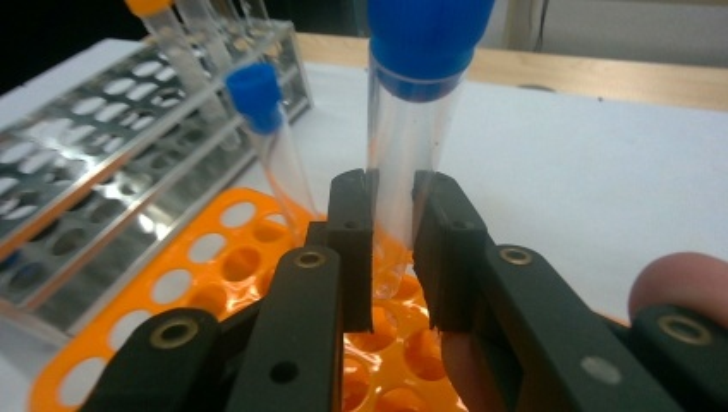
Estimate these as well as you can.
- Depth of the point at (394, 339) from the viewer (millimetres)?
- About 134 millimetres.
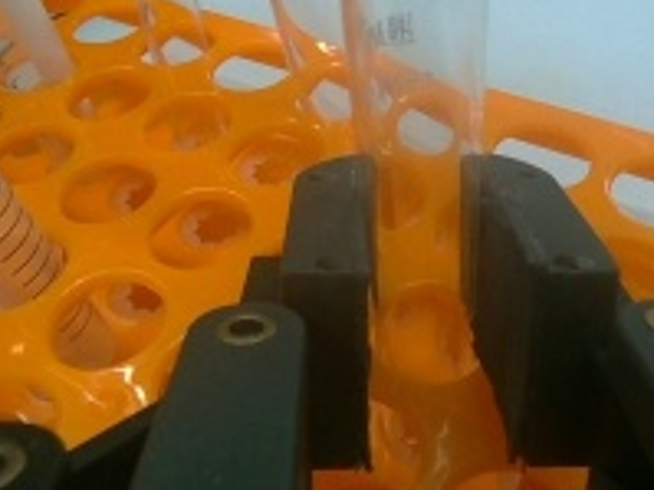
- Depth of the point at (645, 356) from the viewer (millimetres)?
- About 66 millimetres.
